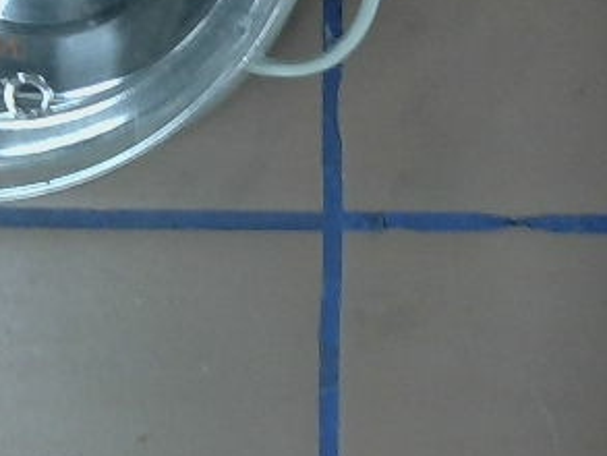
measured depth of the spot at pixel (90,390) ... 49 cm.
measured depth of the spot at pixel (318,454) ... 50 cm.
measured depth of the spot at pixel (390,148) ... 48 cm.
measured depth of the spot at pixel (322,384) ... 49 cm.
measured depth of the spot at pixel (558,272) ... 49 cm.
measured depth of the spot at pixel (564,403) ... 50 cm.
